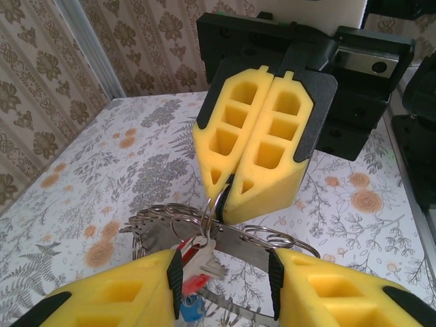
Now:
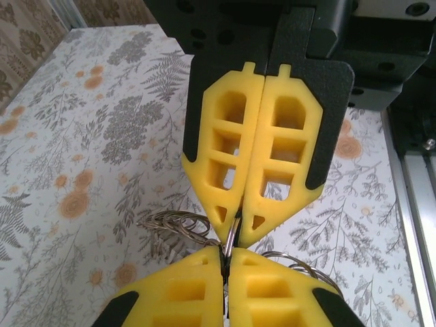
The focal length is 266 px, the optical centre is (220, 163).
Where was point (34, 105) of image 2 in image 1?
[74, 162]
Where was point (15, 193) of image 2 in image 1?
[47, 242]
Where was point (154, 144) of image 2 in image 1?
[178, 197]
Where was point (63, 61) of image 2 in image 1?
[103, 125]
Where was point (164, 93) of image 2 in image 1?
[189, 151]
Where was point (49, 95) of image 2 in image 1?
[88, 154]
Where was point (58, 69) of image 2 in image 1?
[98, 131]
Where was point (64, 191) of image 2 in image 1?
[91, 241]
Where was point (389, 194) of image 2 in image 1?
[416, 249]
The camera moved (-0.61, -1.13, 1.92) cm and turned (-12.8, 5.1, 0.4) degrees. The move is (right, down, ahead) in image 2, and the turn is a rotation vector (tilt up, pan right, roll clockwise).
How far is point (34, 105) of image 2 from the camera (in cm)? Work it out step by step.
In image 1: (74, 162)
Lens distortion: small
With the camera's turn undone = (74, 162) rotated by (12.8, -5.1, -0.4) degrees = (37, 101)
Shift in y = 101 − 105 = -4 px, too small to triangulate
Depth by eye ≈ 53.4 cm
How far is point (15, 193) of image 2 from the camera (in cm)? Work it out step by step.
In image 1: (47, 242)
Lens distortion: small
With the camera's turn undone = (47, 242) rotated by (12.8, -5.1, -0.4) degrees = (20, 185)
Shift in y = 185 − 193 = -8 px, too small to triangulate
Depth by eye ≈ 41.3 cm
